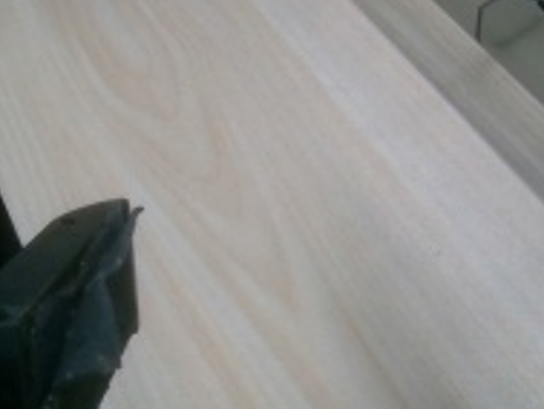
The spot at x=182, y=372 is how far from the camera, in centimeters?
The spot at x=182, y=372 sits 17.6 cm from the camera.
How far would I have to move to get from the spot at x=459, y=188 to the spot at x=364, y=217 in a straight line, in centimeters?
distance from the spot at x=459, y=188 to the spot at x=364, y=217 is roughly 2.9 cm
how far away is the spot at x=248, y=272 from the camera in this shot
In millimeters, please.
Relative to the camera, the spot at x=248, y=272 sits at a depth of 185 mm.
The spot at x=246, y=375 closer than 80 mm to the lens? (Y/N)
N
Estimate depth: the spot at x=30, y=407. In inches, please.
From the lens, the spot at x=30, y=407 is about 2.6 in away.
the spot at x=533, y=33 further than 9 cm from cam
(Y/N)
Y
